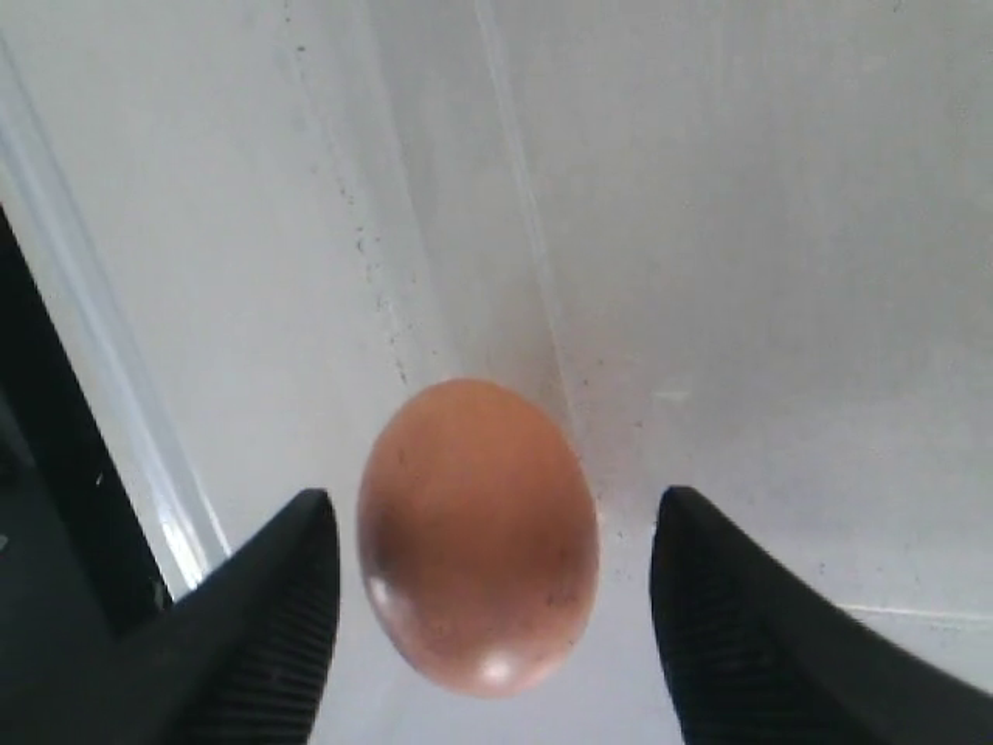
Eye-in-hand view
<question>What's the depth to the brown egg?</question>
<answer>roughly 11.5 cm</answer>
